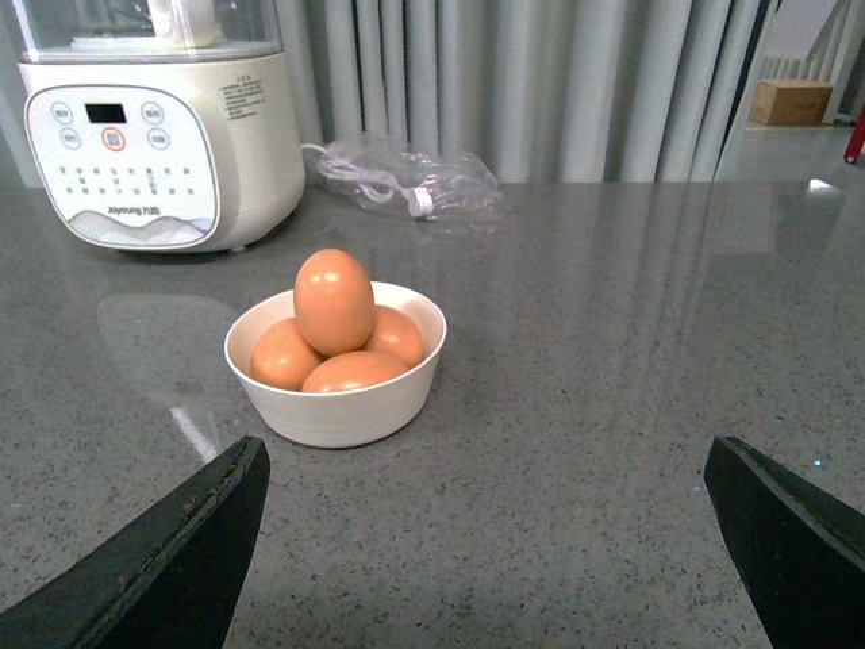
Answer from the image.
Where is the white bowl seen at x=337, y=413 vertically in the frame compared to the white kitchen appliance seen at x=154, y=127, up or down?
Down.

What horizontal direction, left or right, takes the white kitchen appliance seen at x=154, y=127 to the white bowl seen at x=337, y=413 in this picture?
Right.

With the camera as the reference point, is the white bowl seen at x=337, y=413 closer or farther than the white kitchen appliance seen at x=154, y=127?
Closer.

